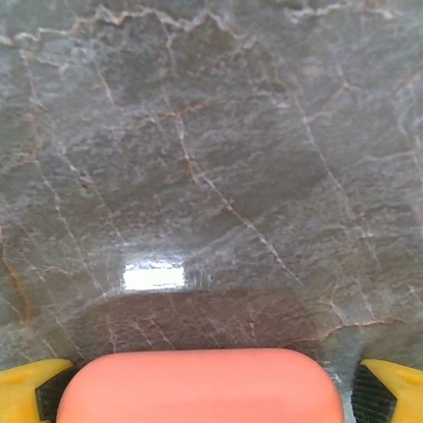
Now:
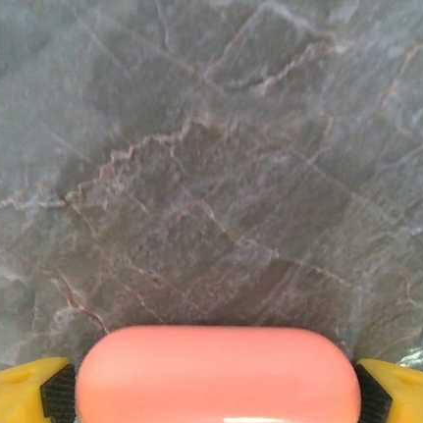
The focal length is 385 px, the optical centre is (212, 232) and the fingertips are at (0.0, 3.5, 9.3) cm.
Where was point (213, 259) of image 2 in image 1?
[160, 186]
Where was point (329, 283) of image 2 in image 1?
[266, 257]
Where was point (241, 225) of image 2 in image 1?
[208, 159]
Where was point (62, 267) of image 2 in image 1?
out of view
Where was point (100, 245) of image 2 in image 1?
[35, 117]
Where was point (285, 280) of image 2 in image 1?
[225, 238]
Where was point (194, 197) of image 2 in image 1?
[171, 106]
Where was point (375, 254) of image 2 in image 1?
[321, 244]
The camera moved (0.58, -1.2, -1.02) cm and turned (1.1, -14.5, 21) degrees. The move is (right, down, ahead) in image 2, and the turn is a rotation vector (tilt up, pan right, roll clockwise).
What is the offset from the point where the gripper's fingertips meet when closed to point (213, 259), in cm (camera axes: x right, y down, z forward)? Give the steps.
In image 1: (160, 186)
Lens distortion: small
Corrected for the turn = (160, 186) rotated by (-1.1, 14.5, -21) degrees = (244, 197)
Shift in y = 197 - 259 = -62 px
Pixels from centre = 197 - 232 = -35 px
Depth = (focal length * move down - pixels from centre * move ahead) / shift = (385 * (-1.2) - (-35) * (-1.02)) / (-62) = (-462 - 35.7) / (-62) = -497.7 / (-62) = 8.0 cm
Right of the camera = (x - centre x) * depth / focal length = (213 - 212) * 8.0 / 385 = 0.0 cm
Down from the camera = (y - centre y) * depth / focal length = (259 - 232) * 8.0 / 385 = 0.6 cm
Offset = (right, down, depth) - fingertips = (0.0, 0.6, 8.0) - (0.0, 3.5, 9.3) = (0.0, -2.9, -1.3) cm
Between the fingers? no
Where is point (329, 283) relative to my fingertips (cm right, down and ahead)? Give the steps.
In image 1: (266, 257)
Lens distortion: small
Corrected for the turn = (266, 257) rotated by (-1.1, 14.5, -21) degrees = (377, 225)
Shift in y = 225 - 283 = -58 px
Pixels from centre = 225 - 232 = -7 px
Depth = (focal length * move down - pixels from centre * move ahead) / shift = (385 * (-1.2) - (-7) * (-1.02)) / (-58) = (-462 - 7.14) / (-58) = -469.14 / (-58) = 8.1 cm
Right of the camera = (x - centre x) * depth / focal length = (329 - 212) * 8.1 / 385 = 2.5 cm
Down from the camera = (y - centre y) * depth / focal length = (283 - 232) * 8.1 / 385 = 1.1 cm
Offset = (right, down, depth) - fingertips = (2.5, 1.1, 8.1) - (0.0, 3.5, 9.3) = (2.5, -2.4, -1.2) cm
Between the fingers? no
